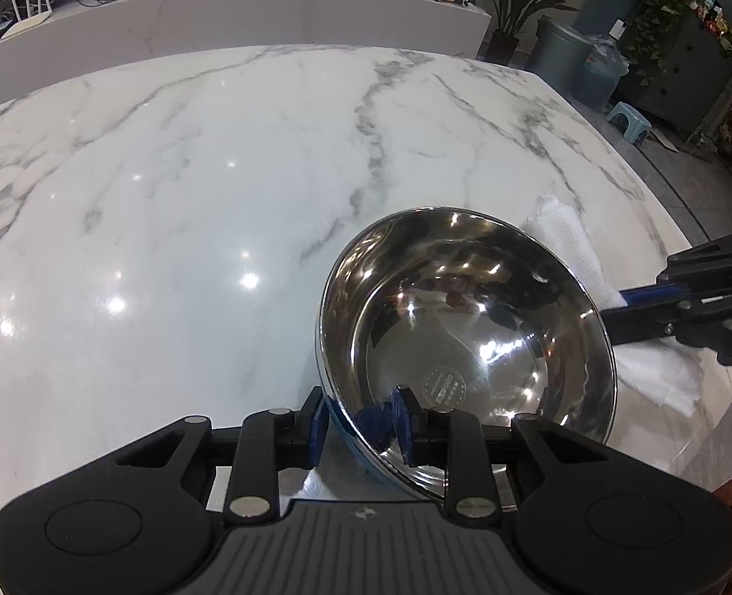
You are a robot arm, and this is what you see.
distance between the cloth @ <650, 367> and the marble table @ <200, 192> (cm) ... 28.9
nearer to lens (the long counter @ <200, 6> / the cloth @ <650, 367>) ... cloth
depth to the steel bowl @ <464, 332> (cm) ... 18.4
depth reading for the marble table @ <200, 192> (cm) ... 23.6
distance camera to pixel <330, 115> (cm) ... 31.5
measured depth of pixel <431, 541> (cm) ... 5.2
